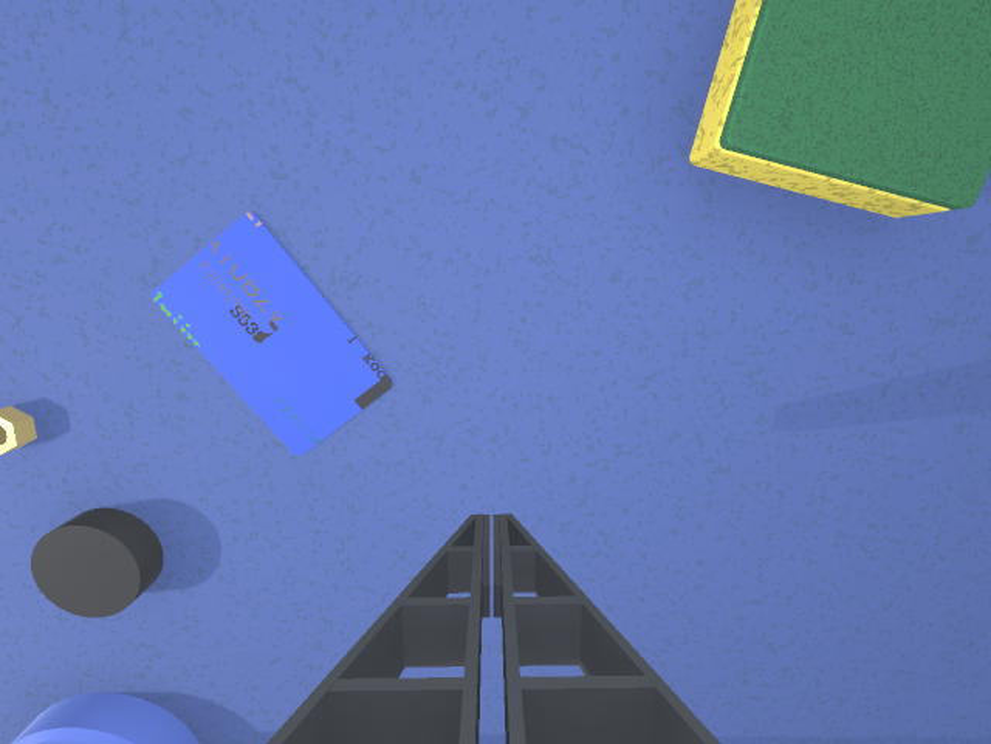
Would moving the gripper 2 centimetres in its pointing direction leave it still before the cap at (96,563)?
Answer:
yes
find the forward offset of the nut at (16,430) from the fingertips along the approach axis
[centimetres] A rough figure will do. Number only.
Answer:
4
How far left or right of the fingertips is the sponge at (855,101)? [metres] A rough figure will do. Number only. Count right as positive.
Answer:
+0.11
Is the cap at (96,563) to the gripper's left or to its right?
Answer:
left
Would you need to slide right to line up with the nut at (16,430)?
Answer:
no
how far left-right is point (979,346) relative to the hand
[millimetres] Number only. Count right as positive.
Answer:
+206
